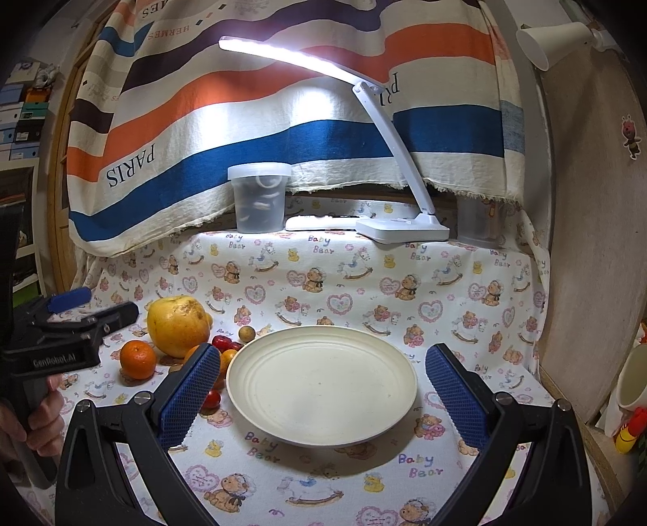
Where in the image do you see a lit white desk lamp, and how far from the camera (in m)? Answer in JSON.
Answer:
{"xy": [404, 228], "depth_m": 0.312}

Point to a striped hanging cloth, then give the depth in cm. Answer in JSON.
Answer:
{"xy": [201, 141], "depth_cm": 31.8}

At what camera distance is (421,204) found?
0.35 m

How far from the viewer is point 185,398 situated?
0.07 metres

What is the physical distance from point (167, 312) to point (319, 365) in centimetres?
19.9

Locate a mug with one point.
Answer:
(633, 388)

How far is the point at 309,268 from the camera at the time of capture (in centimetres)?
34.8

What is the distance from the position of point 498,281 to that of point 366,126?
0.33 meters

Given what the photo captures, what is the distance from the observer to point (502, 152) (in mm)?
217

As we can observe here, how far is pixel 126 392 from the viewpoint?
0.19 m

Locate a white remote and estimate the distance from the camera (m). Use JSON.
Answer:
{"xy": [319, 223], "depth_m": 0.384}

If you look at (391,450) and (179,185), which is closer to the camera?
(391,450)

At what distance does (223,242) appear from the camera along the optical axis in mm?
363

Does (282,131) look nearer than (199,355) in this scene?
No

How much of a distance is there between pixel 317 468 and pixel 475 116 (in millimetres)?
397

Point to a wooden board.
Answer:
[586, 263]

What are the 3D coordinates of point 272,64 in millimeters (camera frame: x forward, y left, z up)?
(318, 91, 371)

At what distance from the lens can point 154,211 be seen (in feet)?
1.12

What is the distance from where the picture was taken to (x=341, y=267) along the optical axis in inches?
13.37

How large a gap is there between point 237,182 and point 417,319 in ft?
1.10

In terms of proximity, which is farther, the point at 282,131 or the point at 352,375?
the point at 282,131

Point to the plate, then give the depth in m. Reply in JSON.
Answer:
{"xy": [321, 384], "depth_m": 0.250}

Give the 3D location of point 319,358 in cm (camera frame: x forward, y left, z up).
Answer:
(29.5, 0.5, -10.6)
